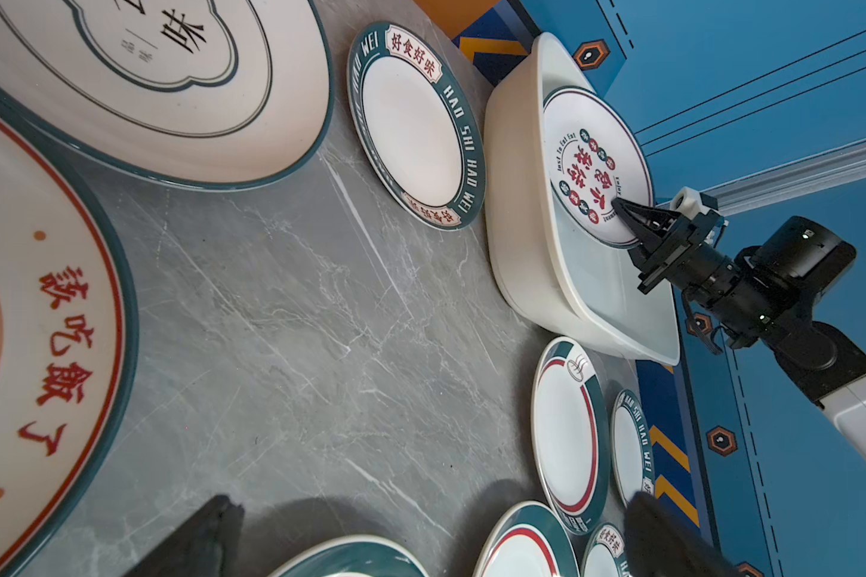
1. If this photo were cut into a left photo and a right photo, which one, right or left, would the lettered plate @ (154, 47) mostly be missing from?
right
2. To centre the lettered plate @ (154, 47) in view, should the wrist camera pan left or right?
left
